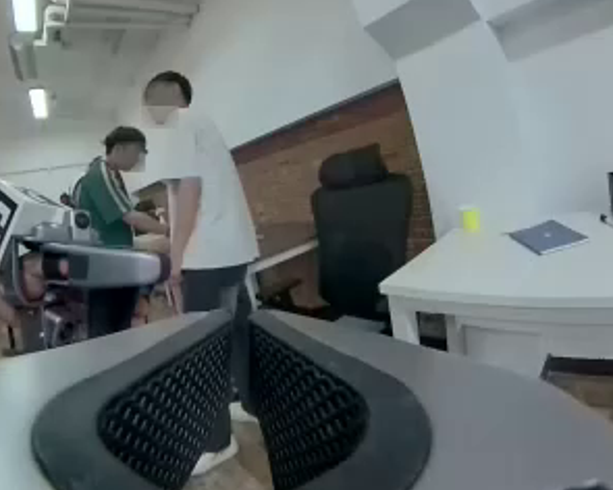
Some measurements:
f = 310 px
| yellow-green cup (x, y) | (x=472, y=216) |
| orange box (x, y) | not in the image |
| closest to lens, point (x=329, y=55) or point (x=285, y=196) | point (x=329, y=55) |
| camera depth of point (x=331, y=86) (centimetres) | 147 |
